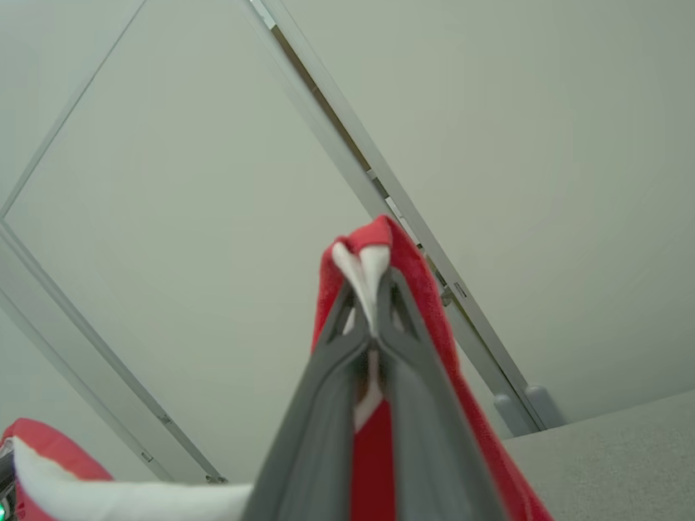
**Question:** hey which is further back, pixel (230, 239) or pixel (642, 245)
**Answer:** pixel (230, 239)

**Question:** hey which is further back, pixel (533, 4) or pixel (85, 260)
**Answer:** pixel (85, 260)

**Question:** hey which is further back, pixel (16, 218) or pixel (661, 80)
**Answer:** pixel (16, 218)

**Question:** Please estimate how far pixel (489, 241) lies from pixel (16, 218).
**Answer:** 1.20 metres

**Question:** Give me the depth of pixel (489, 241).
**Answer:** 0.70 metres

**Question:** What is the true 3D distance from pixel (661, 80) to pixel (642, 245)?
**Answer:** 0.24 metres

